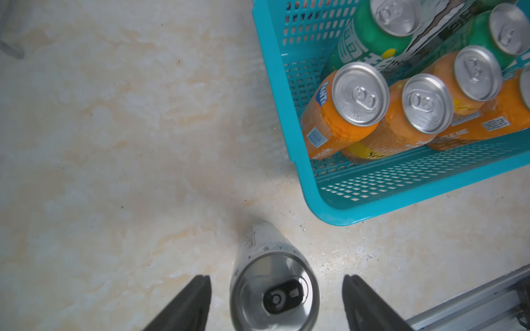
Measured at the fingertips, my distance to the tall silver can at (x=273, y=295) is 2.1 cm.
